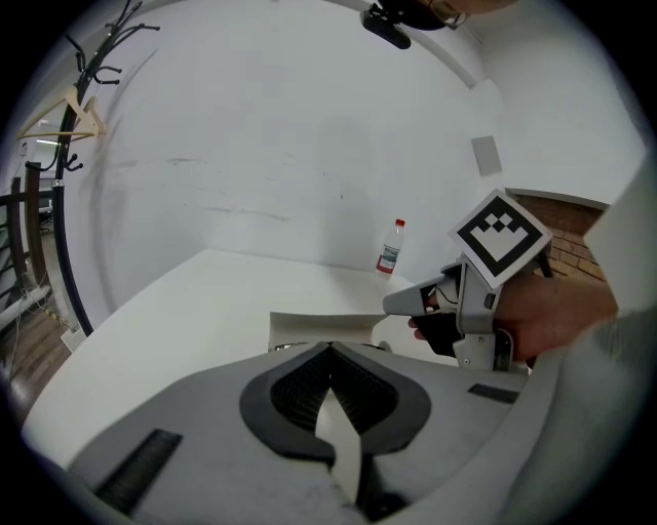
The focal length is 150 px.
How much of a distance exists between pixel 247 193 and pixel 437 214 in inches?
32.30

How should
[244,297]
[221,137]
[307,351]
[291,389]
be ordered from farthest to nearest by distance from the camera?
[221,137], [244,297], [307,351], [291,389]

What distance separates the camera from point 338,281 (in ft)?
1.531

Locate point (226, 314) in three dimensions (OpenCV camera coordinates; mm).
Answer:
(-173, 90, 225)

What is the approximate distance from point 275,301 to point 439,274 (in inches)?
34.47

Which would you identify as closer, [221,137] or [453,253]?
[221,137]

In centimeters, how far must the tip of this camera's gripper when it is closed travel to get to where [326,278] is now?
36.1

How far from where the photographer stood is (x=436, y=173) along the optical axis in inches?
23.14

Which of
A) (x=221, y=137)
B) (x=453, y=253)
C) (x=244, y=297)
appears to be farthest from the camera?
(x=453, y=253)

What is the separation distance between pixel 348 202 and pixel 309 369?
1.772 feet

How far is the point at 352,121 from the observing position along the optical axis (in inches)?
17.52

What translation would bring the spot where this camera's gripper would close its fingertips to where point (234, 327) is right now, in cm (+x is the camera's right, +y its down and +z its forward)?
(-15.4, 5.0, 9.7)

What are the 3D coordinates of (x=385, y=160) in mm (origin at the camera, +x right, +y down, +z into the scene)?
(217, -391, 517)

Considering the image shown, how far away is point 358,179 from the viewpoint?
51.9cm

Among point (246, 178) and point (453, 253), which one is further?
point (453, 253)

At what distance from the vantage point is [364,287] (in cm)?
46.9

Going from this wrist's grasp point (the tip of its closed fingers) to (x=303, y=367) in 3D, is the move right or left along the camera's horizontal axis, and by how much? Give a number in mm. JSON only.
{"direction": "left", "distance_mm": 21}

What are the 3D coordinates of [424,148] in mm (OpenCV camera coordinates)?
(426, -508, 536)

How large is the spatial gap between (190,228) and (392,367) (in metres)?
0.641

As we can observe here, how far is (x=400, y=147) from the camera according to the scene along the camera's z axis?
513mm

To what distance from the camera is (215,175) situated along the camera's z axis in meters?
0.397

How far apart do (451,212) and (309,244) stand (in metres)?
0.749

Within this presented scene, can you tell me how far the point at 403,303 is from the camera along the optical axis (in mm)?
167

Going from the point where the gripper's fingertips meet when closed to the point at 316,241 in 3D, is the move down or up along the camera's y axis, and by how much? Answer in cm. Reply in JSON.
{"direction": "up", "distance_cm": 12.4}

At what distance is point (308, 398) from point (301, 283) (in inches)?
13.21

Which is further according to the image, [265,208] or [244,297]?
[265,208]

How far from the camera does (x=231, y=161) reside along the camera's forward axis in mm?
398
